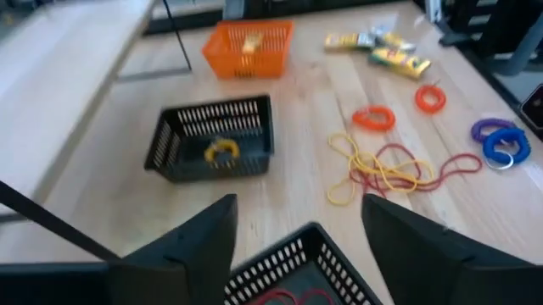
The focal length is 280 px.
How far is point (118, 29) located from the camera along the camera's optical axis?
0.359 m

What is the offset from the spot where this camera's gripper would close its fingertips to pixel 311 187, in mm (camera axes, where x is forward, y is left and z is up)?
(234, -38, -21)

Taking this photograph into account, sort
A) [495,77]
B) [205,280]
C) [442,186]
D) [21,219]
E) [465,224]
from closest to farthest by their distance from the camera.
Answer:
[205,280] < [21,219] < [465,224] < [442,186] < [495,77]

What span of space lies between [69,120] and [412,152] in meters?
0.384

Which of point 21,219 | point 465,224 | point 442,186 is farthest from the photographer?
point 442,186

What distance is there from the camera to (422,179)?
33.2 centimetres

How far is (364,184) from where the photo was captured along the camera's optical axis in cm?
33.6

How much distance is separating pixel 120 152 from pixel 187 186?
0.463 feet

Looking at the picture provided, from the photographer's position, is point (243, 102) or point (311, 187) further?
point (243, 102)

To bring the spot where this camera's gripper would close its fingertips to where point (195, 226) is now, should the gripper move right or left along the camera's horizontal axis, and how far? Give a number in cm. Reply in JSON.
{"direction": "left", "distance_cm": 3.2}

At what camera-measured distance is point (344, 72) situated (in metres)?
0.492

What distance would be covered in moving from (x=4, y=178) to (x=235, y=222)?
21.6cm

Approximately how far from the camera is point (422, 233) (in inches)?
2.83

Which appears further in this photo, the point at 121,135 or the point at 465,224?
the point at 121,135

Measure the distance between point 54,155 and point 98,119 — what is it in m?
0.306

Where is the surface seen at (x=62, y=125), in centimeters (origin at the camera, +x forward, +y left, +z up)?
(23.8, 18.5, 2.6)

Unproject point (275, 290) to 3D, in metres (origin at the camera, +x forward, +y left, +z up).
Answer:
(0.266, -0.002, -0.131)

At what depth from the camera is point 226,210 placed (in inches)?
3.47

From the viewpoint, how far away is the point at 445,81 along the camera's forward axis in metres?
0.445

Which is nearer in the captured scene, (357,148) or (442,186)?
(442,186)

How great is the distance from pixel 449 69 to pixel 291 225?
39.2 centimetres

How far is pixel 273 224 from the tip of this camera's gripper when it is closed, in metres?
0.217

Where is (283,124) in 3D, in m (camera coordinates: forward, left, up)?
(0.422, -0.016, 0.047)

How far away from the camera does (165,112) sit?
387mm

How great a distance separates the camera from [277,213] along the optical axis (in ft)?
1.070

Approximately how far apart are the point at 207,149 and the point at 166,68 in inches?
10.73

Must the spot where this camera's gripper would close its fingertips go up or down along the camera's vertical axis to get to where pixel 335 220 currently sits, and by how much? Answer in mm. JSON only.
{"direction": "down", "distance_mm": 55}
